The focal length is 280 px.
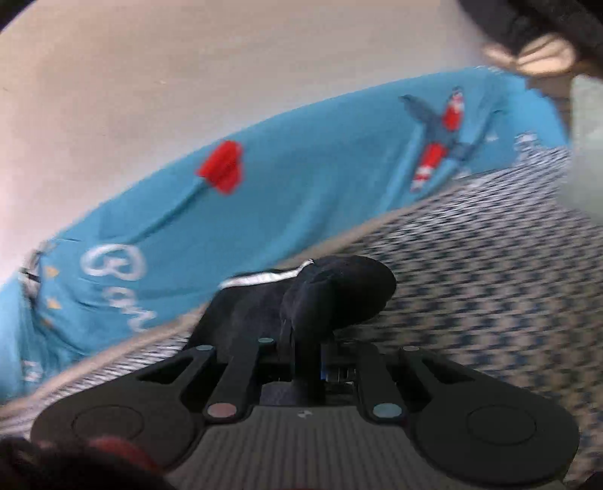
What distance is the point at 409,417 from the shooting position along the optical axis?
5.4 cm

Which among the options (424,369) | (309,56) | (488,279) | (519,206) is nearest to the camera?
(424,369)

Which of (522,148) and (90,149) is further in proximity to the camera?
(522,148)

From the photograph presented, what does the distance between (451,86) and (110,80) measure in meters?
0.525

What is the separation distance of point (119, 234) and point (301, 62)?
352mm

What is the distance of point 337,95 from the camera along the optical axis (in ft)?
1.085

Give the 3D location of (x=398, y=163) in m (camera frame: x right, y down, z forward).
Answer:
(0.127, -0.131, 0.344)

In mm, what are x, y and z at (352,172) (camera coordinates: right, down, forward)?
(60, -110, 334)

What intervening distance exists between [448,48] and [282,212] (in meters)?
0.493

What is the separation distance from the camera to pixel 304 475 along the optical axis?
0.125ft

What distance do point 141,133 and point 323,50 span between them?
0.987ft

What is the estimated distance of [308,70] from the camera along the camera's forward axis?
0.356m

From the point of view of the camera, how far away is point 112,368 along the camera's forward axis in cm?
27.9

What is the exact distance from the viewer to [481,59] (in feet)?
1.217

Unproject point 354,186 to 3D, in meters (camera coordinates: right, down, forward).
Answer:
(0.063, -0.093, 0.337)

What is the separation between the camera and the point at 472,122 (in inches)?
13.95

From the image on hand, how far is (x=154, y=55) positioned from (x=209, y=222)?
0.913 ft

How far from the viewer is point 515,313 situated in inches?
6.87

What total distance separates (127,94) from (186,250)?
25.6 cm

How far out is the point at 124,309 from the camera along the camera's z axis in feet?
0.978

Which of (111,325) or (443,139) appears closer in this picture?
(111,325)

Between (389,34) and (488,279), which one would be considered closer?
(488,279)

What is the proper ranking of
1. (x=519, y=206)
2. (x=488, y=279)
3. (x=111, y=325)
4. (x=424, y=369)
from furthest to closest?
(x=111, y=325)
(x=519, y=206)
(x=488, y=279)
(x=424, y=369)
